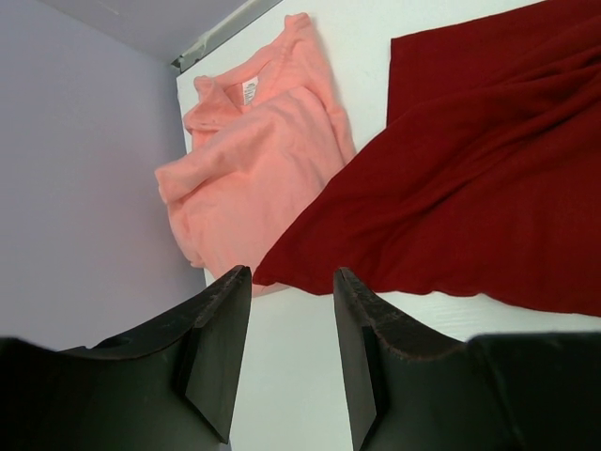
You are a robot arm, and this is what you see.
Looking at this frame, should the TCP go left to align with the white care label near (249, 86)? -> yes
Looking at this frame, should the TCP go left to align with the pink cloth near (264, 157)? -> yes
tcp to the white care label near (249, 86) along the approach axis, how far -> approx. 34.3 centimetres
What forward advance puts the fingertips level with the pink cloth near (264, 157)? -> approx. 22.9 centimetres
